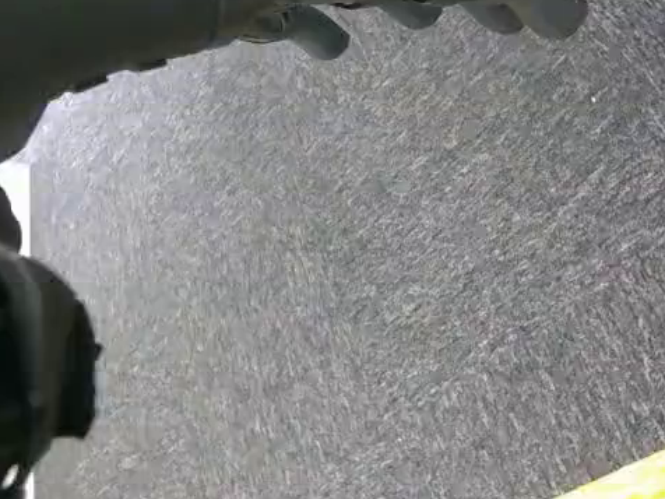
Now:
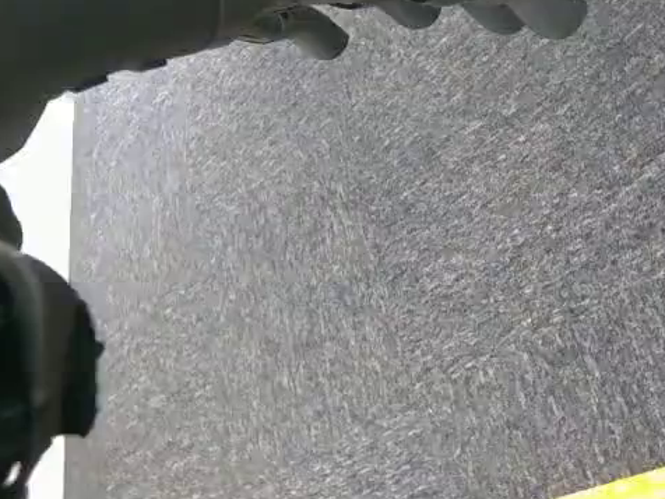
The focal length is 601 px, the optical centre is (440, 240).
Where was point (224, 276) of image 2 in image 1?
[190, 328]
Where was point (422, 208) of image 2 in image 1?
[377, 244]
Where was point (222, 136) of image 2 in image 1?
[181, 190]
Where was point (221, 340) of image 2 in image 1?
[191, 392]
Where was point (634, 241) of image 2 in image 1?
[575, 257]
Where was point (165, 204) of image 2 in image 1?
[128, 263]
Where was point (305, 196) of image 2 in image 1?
[265, 242]
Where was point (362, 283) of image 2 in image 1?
[326, 321]
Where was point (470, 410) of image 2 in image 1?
[437, 435]
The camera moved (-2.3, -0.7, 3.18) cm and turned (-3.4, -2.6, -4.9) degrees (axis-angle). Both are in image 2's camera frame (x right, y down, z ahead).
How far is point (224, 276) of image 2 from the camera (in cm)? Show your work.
In image 1: (190, 328)
Lens distortion: small
Corrected for the turn = (190, 328) rotated by (3.4, 2.6, 4.9) degrees = (218, 271)
Parallax in x = 218 − 224 = -6 px, too small to triangulate
Depth by eye ≈ 102.0 cm
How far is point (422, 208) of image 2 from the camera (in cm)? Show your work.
In image 1: (377, 244)
Lens distortion: small
Corrected for the turn = (377, 244) rotated by (3.4, 2.6, 4.9) degrees = (406, 204)
Parallax in x = 406 − 422 = -16 px
Pixels from centre = 406 − 440 = -34 px
Depth = (focal length × move right − pixels from centre × move ahead) / parallax = (601 × (-2.3) − (-34) × 3.18) / (-16) = (-1382.3 − (-108.12)) / (-16) = -1274.18 / (-16) = 79.6 cm
